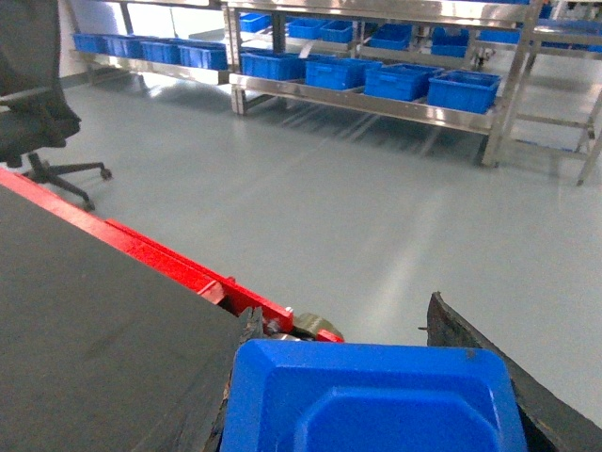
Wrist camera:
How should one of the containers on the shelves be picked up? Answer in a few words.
Grip opposite sides, keep it level.

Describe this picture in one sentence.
A gripper with a blue part is held over a dark, flat surface edged in red, with a grey floor, a wheeled chair and metal shelving full of blue bins beyond it.

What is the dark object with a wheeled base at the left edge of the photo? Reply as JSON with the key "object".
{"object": "office chair"}

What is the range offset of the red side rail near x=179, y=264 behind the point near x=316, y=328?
6.6 cm farther.

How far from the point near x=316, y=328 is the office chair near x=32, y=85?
Roughly 210.5 cm in a straight line.

